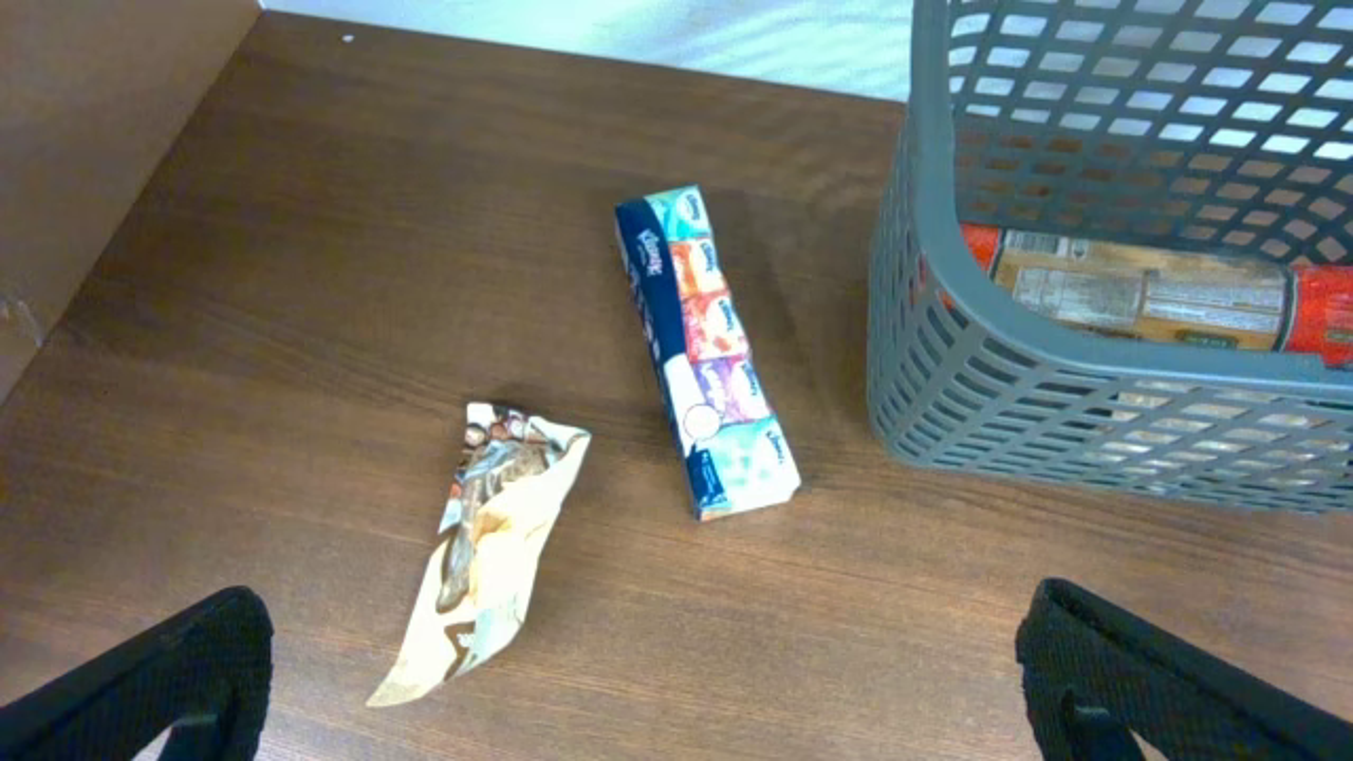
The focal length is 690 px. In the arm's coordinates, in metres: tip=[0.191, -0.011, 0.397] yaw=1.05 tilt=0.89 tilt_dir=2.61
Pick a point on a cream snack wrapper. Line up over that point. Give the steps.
Cream snack wrapper: pixel (523, 451)
Where the gripper would land: (664, 684)
Error right in the image ≈ -0.102 m
Error up in the image ≈ 0.146 m
Image right, in the arm's axes = (cos(yaw), sin(yaw)) = (cos(1.05), sin(1.05)) = (0.498, 0.867)
Image up, in the arm's axes = (-sin(yaw), cos(yaw)) = (-0.867, 0.498)
Move = error right · image right + error up · image up = -0.102 · (0.498, 0.867) + 0.146 · (-0.867, 0.498) = (-0.177, -0.016) m
Target = tip + move = (0.191, -0.011) + (-0.177, -0.016) = (0.014, -0.027) m
Length of the move = √((-0.177)² + (-0.016)²) = 0.178 m
Lined up to begin with (within 0.02 m)? 0.178 ≥ 0.02, so no
